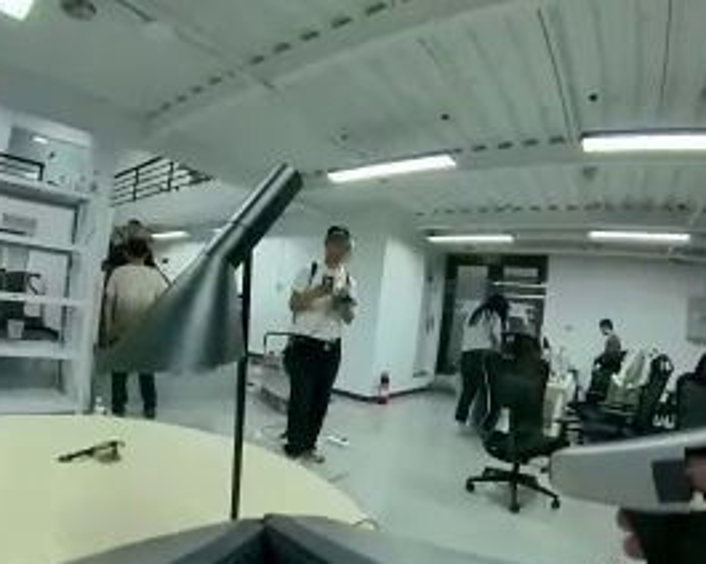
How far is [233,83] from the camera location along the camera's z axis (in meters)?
3.004

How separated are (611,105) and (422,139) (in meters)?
1.759

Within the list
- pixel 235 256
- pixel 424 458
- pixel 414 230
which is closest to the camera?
pixel 235 256

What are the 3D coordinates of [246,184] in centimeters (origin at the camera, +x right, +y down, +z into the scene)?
(-131.7, -125.8, 498.8)

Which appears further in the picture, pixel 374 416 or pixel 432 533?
pixel 374 416

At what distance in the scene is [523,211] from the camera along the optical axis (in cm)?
597.3

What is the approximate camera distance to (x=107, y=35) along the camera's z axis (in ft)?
7.802

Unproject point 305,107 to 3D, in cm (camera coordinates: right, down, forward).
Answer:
(-39.5, -160.4, 359.4)

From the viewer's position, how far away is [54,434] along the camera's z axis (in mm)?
742

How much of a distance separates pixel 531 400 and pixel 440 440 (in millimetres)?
1719

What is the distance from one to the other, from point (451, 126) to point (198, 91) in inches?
90.88

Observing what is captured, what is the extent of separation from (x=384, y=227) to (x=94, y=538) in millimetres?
5462

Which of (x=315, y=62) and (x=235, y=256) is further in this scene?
(x=315, y=62)

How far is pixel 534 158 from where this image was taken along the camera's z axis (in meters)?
4.020

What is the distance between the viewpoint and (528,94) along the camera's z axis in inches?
122.88

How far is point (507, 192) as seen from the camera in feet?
17.807

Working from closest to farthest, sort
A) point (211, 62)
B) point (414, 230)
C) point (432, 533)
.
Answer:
point (432, 533) < point (211, 62) < point (414, 230)

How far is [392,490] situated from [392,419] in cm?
199.1

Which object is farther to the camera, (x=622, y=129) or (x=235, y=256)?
(x=622, y=129)

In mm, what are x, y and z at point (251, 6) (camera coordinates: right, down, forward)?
(-559, -1750, 2266)

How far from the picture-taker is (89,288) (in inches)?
118.76

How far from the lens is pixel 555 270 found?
627.9 centimetres

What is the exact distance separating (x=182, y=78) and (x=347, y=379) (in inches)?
169.19
